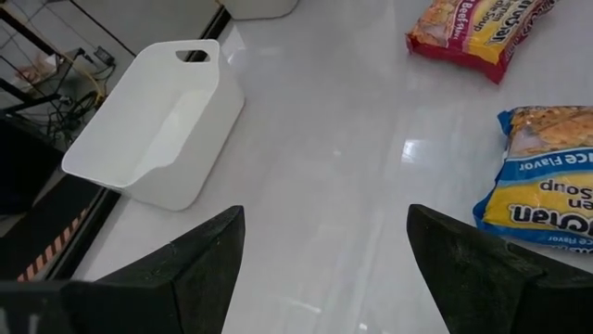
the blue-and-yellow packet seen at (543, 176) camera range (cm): 20.8
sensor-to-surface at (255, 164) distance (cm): 34.1
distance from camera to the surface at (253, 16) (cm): 47.7
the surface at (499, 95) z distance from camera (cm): 28.3
